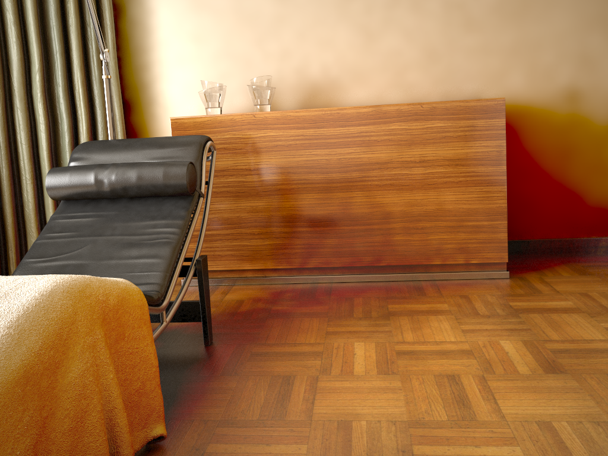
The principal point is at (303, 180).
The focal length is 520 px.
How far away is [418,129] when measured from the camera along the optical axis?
2.58m

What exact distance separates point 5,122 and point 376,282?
205 cm

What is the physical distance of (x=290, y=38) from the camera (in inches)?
119

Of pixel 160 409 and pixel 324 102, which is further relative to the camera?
pixel 324 102

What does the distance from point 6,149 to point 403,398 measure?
89.0 inches

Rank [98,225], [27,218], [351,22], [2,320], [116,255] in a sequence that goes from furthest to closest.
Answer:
1. [351,22]
2. [27,218]
3. [98,225]
4. [116,255]
5. [2,320]

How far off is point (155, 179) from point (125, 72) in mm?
1464

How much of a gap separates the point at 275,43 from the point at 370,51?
551mm

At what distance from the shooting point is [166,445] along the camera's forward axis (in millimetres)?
1364

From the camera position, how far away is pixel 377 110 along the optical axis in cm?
259

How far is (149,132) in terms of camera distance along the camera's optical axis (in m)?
3.17

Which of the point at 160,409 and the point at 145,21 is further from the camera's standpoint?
the point at 145,21

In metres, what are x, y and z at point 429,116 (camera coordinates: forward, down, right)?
(2.57, -0.31, 0.62)

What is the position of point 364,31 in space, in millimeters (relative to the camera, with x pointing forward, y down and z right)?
(2990, -850, 344)

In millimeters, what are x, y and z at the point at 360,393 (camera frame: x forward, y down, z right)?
(1573, 639, 170)

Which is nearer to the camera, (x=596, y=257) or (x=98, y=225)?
(x=98, y=225)

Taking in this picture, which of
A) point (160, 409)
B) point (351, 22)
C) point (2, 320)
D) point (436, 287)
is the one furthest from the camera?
point (351, 22)

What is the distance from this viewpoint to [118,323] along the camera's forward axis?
126 centimetres

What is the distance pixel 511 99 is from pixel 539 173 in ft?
1.48

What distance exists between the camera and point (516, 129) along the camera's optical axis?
9.71 feet

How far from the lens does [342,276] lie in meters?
2.71

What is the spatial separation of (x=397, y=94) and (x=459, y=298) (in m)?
1.22

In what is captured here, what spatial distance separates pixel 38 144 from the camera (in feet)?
9.03
